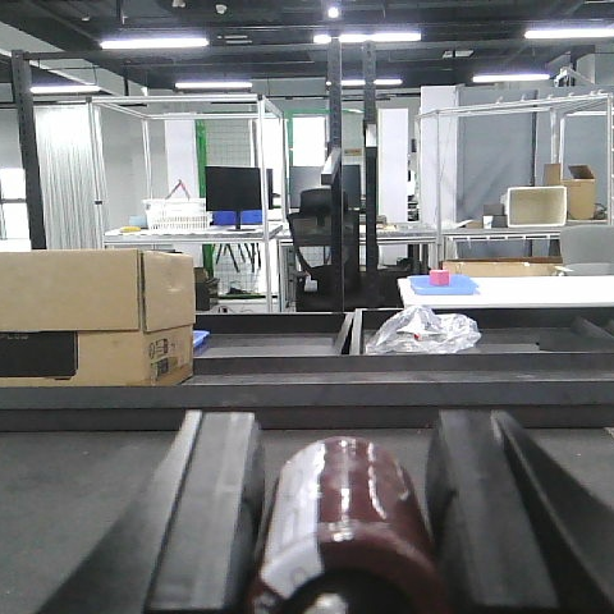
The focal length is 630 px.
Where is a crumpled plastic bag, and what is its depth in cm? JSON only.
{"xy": [422, 331], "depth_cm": 158.5}
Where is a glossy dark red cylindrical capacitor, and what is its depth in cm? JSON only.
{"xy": [347, 526], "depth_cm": 8.3}
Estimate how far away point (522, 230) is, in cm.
319.8
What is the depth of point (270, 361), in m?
1.184
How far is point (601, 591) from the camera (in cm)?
6.5
